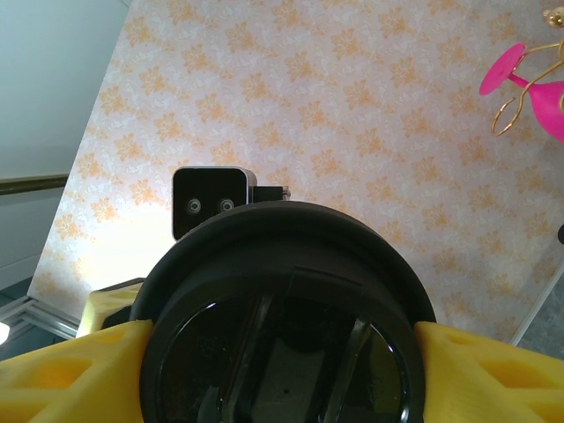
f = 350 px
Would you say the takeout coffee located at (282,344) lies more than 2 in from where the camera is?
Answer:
yes
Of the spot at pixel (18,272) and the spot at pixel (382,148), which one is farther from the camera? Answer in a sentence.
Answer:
Depth comparison of the spot at pixel (382,148) and the spot at pixel (18,272): the farther is the spot at pixel (18,272).
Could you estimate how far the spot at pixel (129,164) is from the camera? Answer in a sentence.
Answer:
The spot at pixel (129,164) has a depth from the camera of 27 in.
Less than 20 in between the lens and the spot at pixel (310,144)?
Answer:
no
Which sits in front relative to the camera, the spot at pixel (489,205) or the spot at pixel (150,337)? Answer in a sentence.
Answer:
Between the spot at pixel (489,205) and the spot at pixel (150,337), the lens is nearest to the spot at pixel (150,337).
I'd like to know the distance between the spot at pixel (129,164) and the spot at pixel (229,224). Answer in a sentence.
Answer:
A straight line from the spot at pixel (129,164) to the spot at pixel (229,224) would be 27 in long.
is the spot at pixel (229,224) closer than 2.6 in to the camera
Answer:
no
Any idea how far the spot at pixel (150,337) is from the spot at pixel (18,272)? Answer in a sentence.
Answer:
In the real scene, the spot at pixel (150,337) and the spot at pixel (18,272) are separated by 107 in, point to point.
